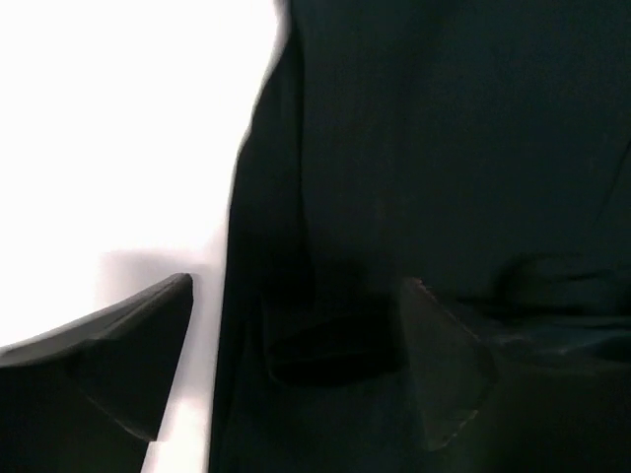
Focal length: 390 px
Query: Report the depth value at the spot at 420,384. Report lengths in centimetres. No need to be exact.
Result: about 12 cm
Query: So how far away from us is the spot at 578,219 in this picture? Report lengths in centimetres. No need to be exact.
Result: about 21 cm
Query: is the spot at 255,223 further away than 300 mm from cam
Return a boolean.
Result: false
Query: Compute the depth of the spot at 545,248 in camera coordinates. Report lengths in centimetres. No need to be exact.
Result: about 21 cm
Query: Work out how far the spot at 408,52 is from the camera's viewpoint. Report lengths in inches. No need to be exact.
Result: about 7 in
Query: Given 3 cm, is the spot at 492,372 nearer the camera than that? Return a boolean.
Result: false
